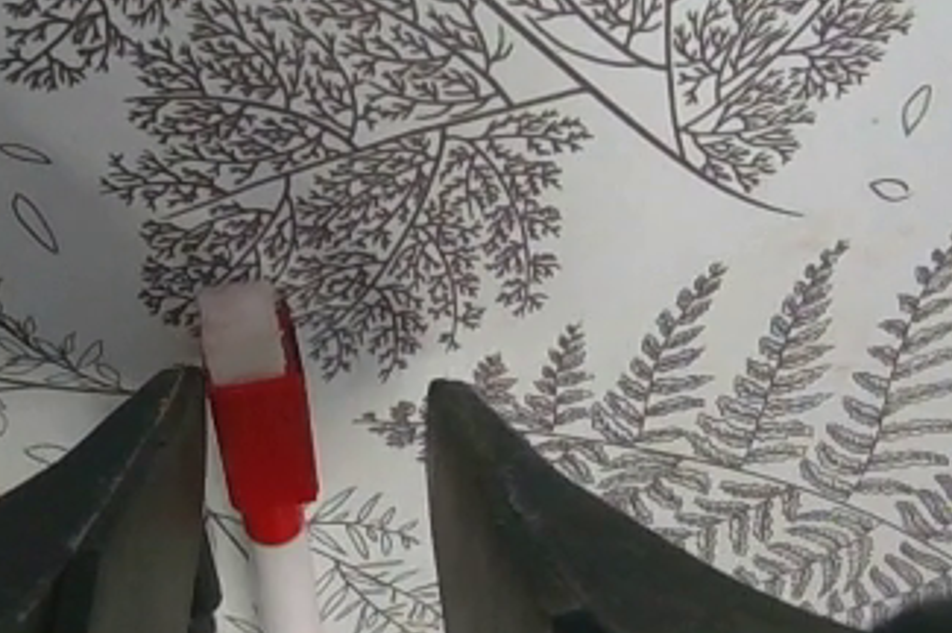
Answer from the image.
The gap from the gripper tips to the red cap is around 0.7 centimetres.
